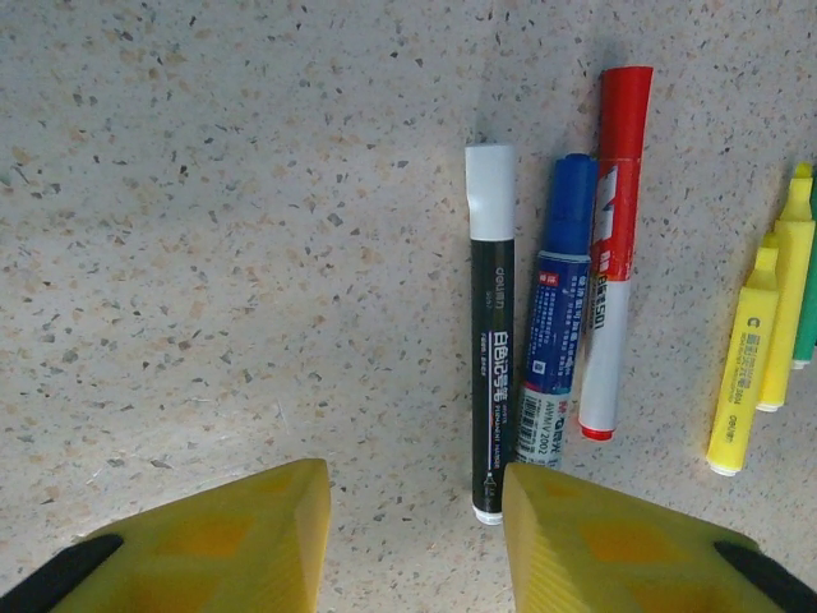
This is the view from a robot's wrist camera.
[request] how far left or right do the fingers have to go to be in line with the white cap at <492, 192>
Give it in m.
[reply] Right: 0.024 m
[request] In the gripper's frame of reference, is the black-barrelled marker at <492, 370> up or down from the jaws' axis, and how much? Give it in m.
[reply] Down: 0.027 m
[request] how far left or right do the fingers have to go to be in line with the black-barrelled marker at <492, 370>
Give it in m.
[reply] Right: 0.027 m
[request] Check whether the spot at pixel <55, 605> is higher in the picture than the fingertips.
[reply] No
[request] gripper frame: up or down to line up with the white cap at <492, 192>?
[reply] Up
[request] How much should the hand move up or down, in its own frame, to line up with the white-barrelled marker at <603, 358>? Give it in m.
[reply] Down: 0.035 m
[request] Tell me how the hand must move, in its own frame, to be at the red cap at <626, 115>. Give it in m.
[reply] Right: 0.073 m; up: 0.054 m; forward: 0.119 m
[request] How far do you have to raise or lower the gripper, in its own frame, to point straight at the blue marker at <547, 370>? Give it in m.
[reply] Down: 0.031 m
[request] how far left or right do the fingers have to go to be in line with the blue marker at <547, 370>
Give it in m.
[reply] Right: 0.048 m
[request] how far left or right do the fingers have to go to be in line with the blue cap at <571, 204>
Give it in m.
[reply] Right: 0.053 m
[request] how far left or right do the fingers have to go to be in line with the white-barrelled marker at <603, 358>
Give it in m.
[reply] Right: 0.074 m
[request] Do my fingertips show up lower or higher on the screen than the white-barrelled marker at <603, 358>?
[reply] Lower
